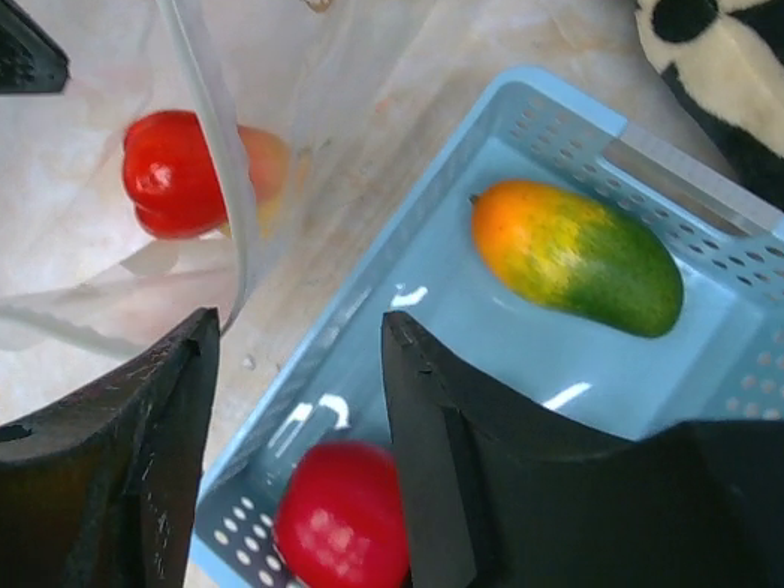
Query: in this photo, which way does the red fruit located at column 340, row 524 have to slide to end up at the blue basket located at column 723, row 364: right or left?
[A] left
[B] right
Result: [B]
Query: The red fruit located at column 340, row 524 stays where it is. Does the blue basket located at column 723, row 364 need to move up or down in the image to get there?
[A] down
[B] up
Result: [A]
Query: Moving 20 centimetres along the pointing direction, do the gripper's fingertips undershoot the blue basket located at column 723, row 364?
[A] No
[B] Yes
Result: [A]
